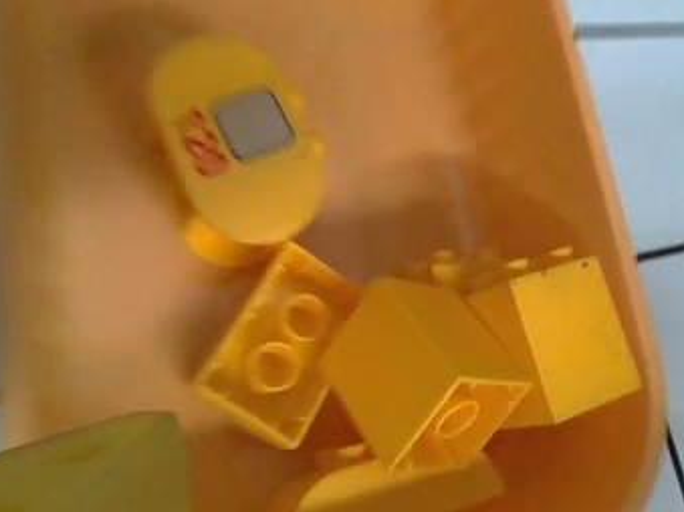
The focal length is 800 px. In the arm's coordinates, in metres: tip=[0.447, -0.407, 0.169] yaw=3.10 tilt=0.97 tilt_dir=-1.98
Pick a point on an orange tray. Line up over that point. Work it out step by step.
Orange tray: pixel (606, 261)
Going straight down, the gripper lands at: (189, 488)
Offset right in the picture ≈ 0.098 m
Offset up in the picture ≈ 0.063 m
Picture right, in the arm's axes = (cos(yaw), sin(yaw)) = (cos(3.10), sin(3.10)) = (-0.999, 0.042)
Picture up, in the arm's axes = (-sin(yaw), cos(yaw)) = (-0.042, -0.999)
Move = offset right · picture right + offset up · picture up = 0.098 · (-0.999, 0.042) + 0.063 · (-0.042, -0.999) = (-0.101, -0.059) m
Target = tip + move = (0.447, -0.407) + (-0.101, -0.059) = (0.346, -0.466) m
Distance to move = √((-0.101)² + (-0.059)²) = 0.117 m
Lined up to begin with (within 0.02 m)? 0.117 ≥ 0.02, so no
